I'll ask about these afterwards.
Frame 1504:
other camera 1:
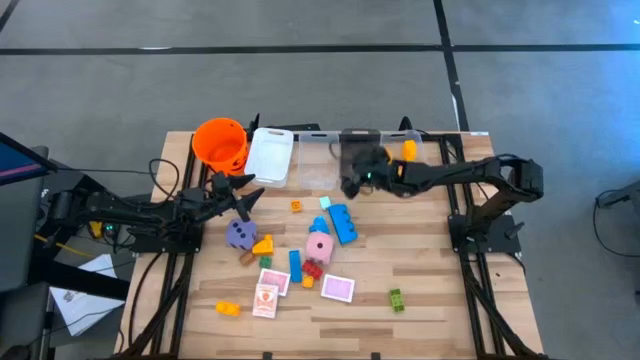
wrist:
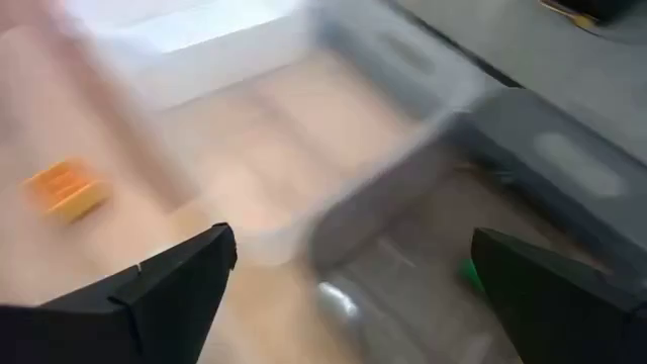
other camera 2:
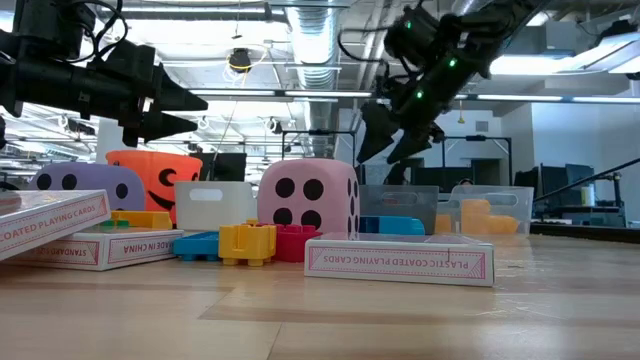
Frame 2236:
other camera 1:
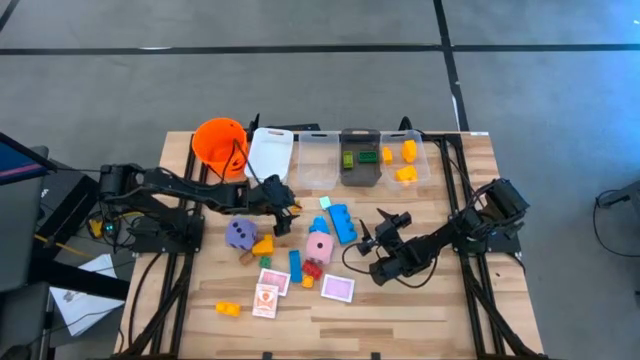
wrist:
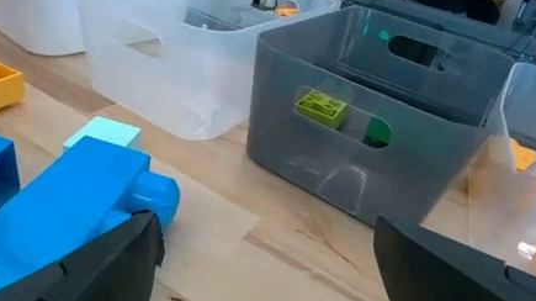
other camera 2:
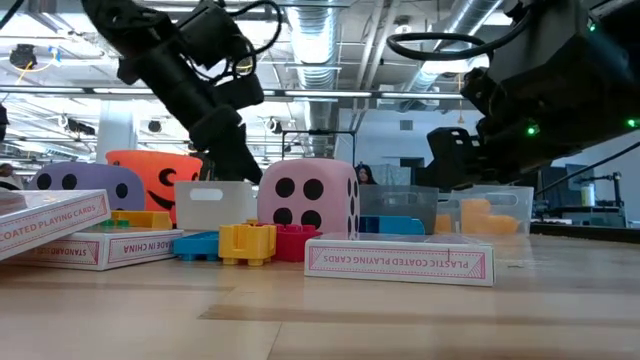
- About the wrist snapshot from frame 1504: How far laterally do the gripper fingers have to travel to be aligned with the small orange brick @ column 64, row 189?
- Looks like 7.3 in to the left.
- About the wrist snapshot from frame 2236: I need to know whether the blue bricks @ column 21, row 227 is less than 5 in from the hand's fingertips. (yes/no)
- Yes
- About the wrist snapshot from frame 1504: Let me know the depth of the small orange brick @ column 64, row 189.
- 8.6 in from the camera.
